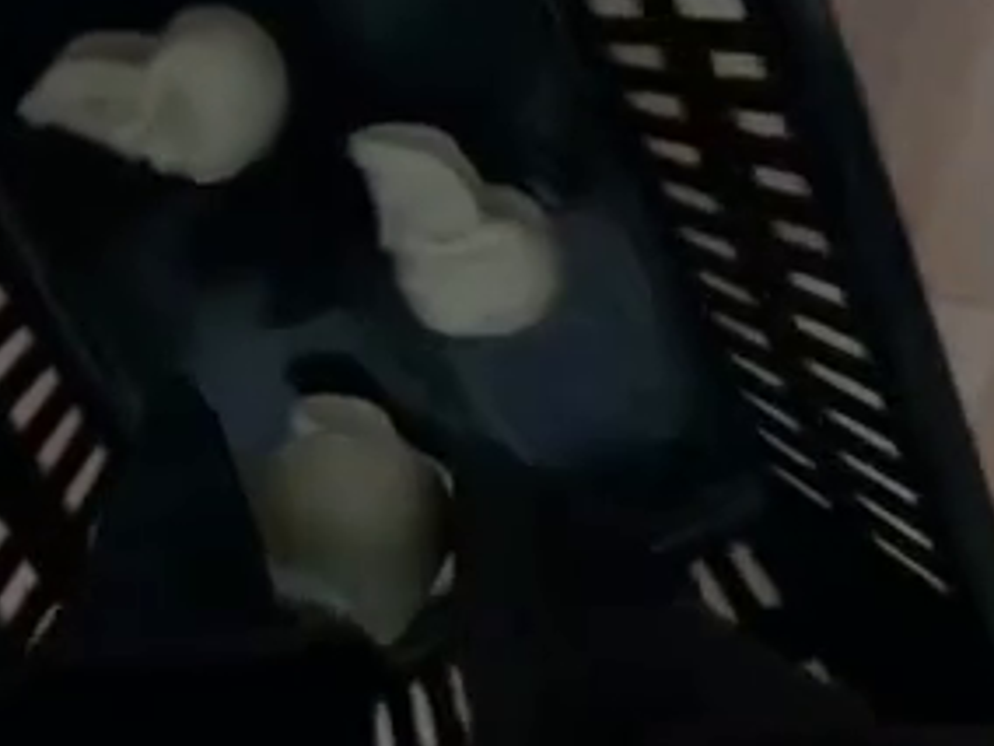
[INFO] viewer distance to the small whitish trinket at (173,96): 6 inches
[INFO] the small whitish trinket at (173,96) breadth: 1 inch
